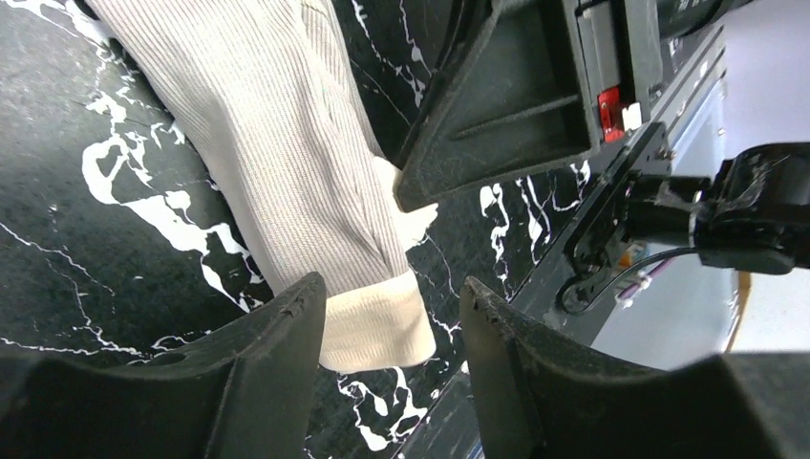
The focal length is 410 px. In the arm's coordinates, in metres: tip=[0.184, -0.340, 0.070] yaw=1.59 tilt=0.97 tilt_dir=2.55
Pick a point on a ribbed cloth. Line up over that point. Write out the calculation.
Ribbed cloth: pixel (243, 59)
Going straight down, the gripper lands at: (376, 278)
Offset right in the picture ≈ -0.041 m
Offset up in the picture ≈ 0.075 m
Picture right, in the arm's axes = (cos(yaw), sin(yaw)) = (cos(1.59), sin(1.59)) = (-0.019, 1.000)
Picture up, in the arm's axes = (-sin(yaw), cos(yaw)) = (-1.000, -0.019)
Move = offset right × picture right + offset up × picture up = -0.041 × (-0.019, 1.000) + 0.075 × (-1.000, -0.019) = (-0.074, -0.042) m
New position = tip + move = (0.184, -0.340) + (-0.074, -0.042) = (0.110, -0.382) m
Length of the move = √((-0.074)² + (-0.042)²) = 0.085 m
Already lined up (within 0.02 m)? 0.085 ≥ 0.02, so no
